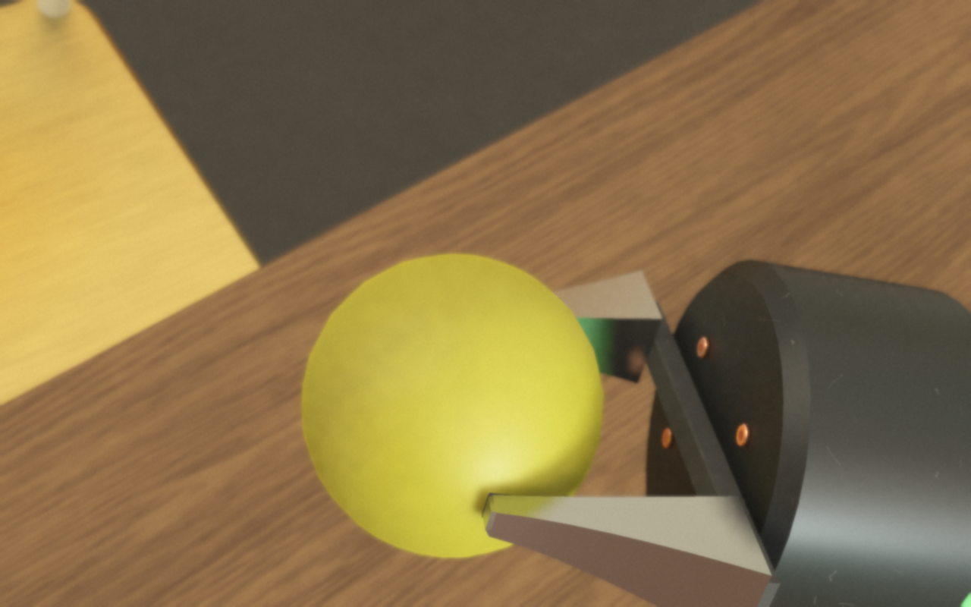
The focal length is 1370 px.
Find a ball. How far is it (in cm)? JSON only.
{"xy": [449, 400], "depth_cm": 27.1}
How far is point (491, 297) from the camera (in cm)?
28.3
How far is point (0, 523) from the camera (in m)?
0.524
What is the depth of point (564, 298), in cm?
34.5
